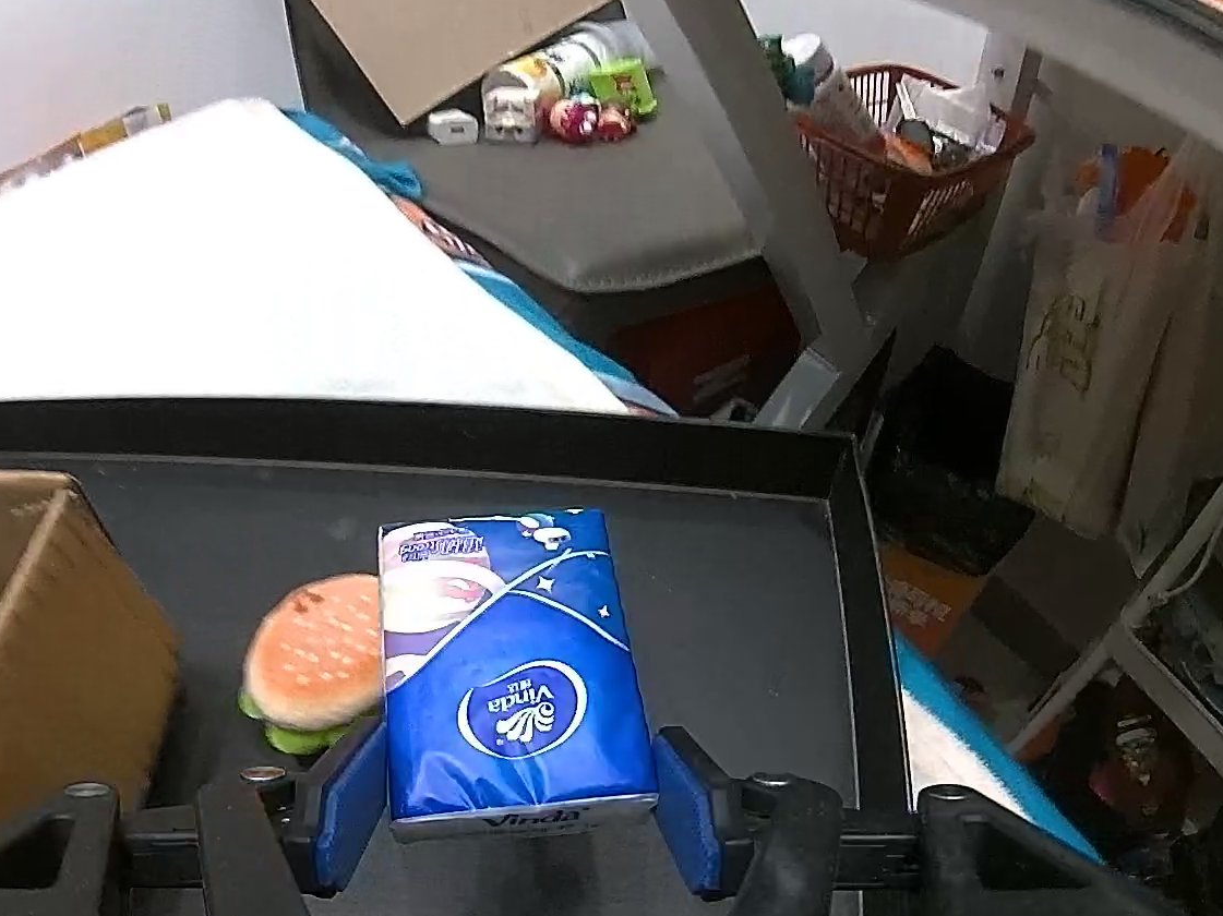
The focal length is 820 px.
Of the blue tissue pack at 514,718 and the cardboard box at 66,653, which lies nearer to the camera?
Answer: the blue tissue pack
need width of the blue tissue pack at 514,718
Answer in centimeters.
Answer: about 4.5 centimeters
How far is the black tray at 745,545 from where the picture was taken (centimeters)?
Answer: about 29.6 centimeters
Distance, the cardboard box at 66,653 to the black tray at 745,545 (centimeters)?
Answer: about 23.1 centimeters
